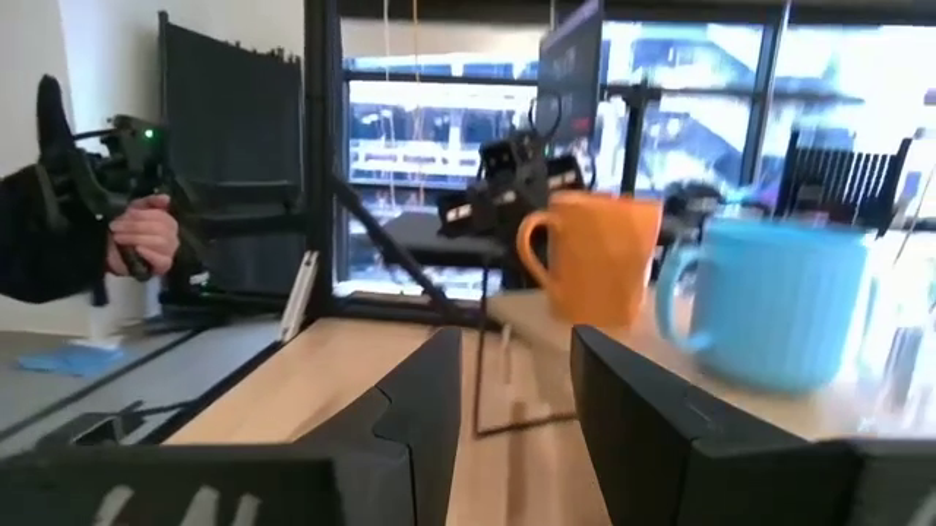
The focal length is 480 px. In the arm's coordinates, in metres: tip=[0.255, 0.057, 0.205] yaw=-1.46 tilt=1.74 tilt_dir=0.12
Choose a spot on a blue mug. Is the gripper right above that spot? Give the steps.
Blue mug: pixel (781, 272)
Where the gripper would land: below the picture
Error right in the picture ≈ 0.149 m
Error up in the picture ≈ 0.140 m
Picture right, in the arm's axes = (cos(yaw), sin(yaw)) = (cos(-1.46), sin(-1.46)) = (0.111, -0.994)
Picture up, in the arm's axes = (-sin(yaw), cos(yaw)) = (0.994, 0.111)
Move = error right · picture right + error up · picture up = 0.149 · (0.111, -0.994) + 0.140 · (0.994, 0.111) = (0.156, -0.133) m
Goal = tip + move = (0.255, 0.057) + (0.156, -0.133) = (0.411, -0.076) m
Length of the move = √(0.156² + (-0.133)²) = 0.205 m
Lined up (within 0.02 m)? 0.205 ≥ 0.02, so no
